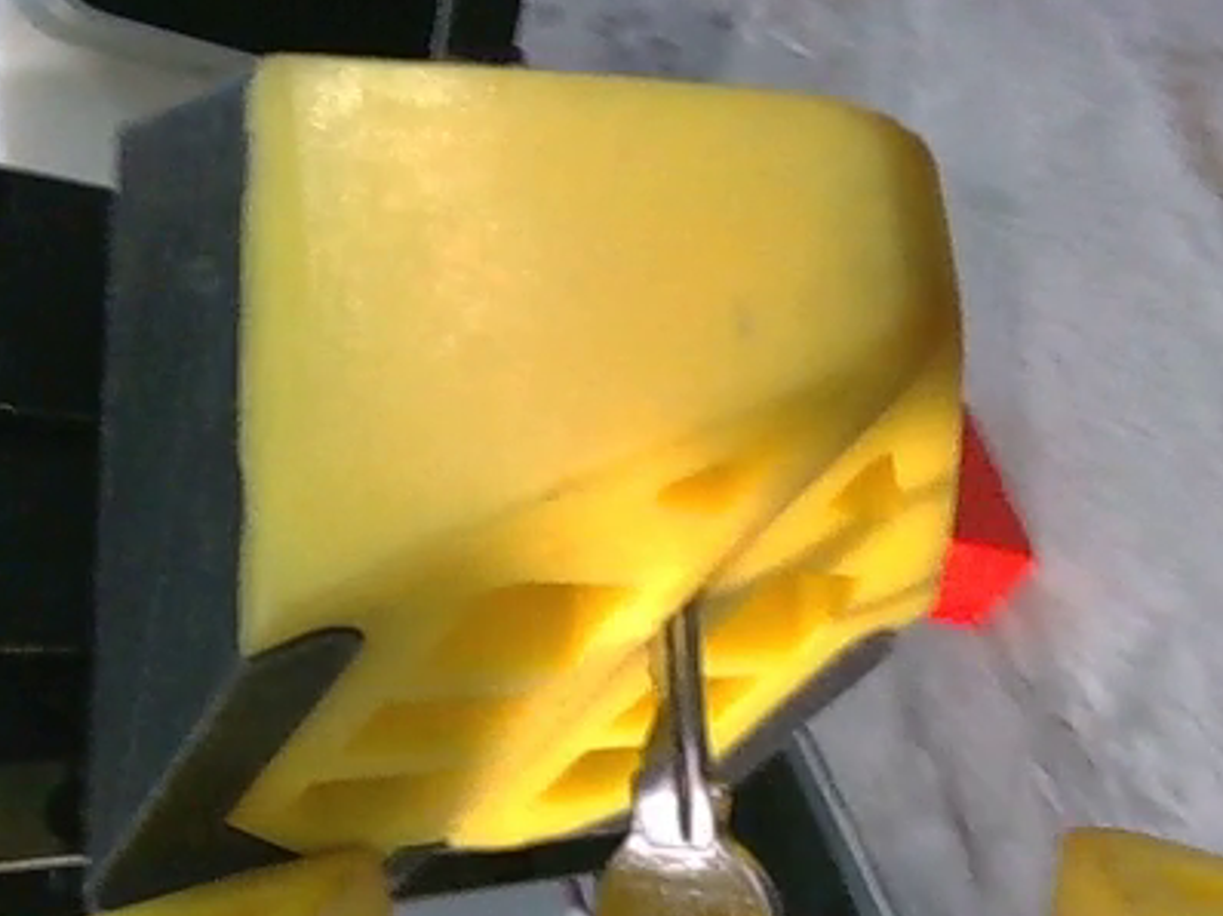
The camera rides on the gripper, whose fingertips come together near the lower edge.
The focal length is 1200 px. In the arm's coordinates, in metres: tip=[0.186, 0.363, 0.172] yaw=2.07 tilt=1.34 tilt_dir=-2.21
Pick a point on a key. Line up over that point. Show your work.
Key: pixel (696, 908)
Where the gripper would land: (724, 895)
Error right in the image ≈ 0.017 m, after correcting for the viewing angle (in raw pixels, the point is left of the landing spot)
Error up in the image ≈ -0.007 m
Image right, in the arm's axes = (cos(yaw), sin(yaw)) = (cos(2.07), sin(2.07)) = (-0.479, 0.878)
Image up, in the arm's axes = (-sin(yaw), cos(yaw)) = (-0.878, -0.479)
Move = error right × image right + error up × image up = 0.017 × (-0.479, 0.878) + (-0.007) × (-0.878, -0.479) = (-0.002, 0.018) m
Target = tip + move = (0.186, 0.363) + (-0.002, 0.018) = (0.184, 0.381) m
Length of the move = √((-0.002)² + 0.018²) = 0.018 m
Already lined up (within 0.02 m)? 0.018 < 0.02, so yes
